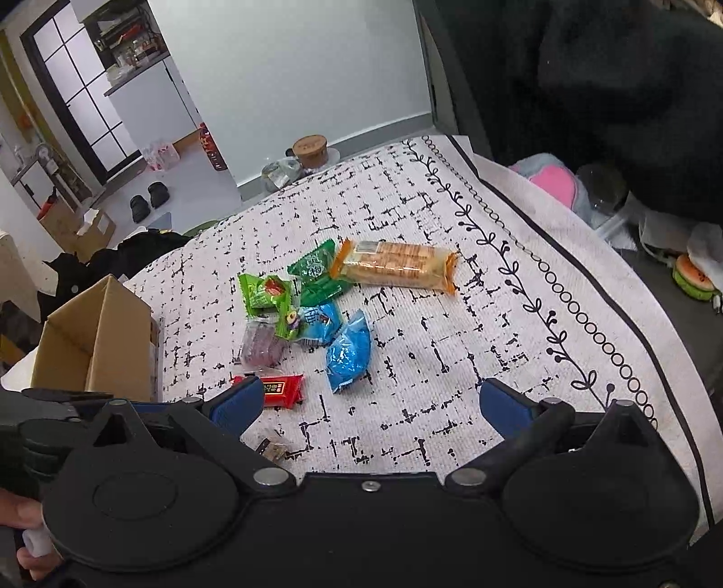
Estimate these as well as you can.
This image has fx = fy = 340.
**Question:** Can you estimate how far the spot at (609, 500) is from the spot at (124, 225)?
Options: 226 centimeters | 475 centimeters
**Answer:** 226 centimeters

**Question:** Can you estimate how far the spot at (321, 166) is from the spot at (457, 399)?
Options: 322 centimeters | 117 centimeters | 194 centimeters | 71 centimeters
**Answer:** 117 centimeters

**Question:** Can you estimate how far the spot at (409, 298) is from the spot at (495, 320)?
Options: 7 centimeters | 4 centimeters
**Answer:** 7 centimeters

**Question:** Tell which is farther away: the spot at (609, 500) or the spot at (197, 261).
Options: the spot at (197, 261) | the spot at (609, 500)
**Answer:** the spot at (197, 261)

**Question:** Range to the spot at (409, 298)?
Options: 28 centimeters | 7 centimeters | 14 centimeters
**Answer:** 28 centimeters

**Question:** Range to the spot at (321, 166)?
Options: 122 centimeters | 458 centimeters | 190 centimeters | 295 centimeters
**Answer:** 122 centimeters

